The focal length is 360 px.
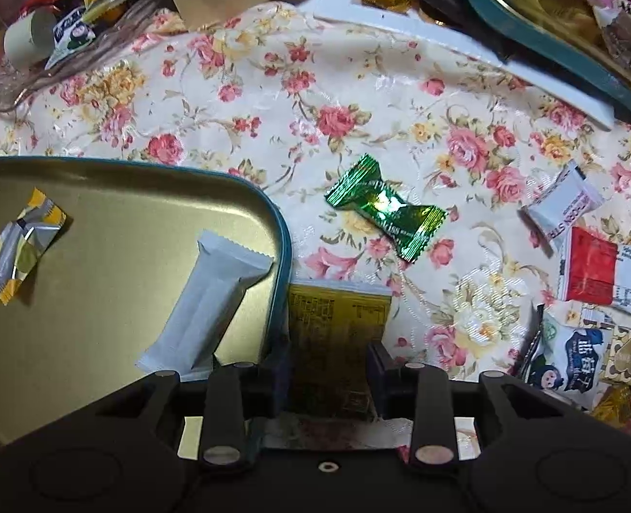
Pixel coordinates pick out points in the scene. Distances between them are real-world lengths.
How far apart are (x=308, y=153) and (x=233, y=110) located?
0.057 metres

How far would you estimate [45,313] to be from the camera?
187mm

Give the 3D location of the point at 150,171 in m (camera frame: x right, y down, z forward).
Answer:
(-0.090, -0.046, 0.177)

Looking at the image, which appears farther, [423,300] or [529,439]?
[423,300]

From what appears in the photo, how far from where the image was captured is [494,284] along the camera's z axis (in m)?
0.186

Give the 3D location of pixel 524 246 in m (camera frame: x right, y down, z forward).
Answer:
(0.124, -0.007, 0.189)

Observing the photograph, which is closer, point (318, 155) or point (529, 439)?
point (529, 439)

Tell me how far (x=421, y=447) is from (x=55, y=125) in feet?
0.947

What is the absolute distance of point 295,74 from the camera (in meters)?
0.201

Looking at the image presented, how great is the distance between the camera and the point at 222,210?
0.193 metres

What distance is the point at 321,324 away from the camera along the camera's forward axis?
17.6 cm

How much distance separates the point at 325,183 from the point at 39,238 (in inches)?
7.42

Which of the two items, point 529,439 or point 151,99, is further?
point 151,99

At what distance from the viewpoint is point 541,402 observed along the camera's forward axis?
71mm

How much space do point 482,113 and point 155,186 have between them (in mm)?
208

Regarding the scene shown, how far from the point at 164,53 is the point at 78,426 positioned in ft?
0.713

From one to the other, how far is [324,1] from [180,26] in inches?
4.09

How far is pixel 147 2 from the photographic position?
0.638 feet

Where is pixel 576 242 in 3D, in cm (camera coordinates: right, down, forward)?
(16.3, -1.0, 18.4)

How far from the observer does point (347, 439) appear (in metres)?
0.174

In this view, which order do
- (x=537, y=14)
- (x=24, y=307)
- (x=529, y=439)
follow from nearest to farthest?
(x=529, y=439), (x=537, y=14), (x=24, y=307)

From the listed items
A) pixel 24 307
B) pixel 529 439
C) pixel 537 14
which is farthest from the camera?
pixel 24 307

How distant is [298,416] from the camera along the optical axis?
17.7 cm
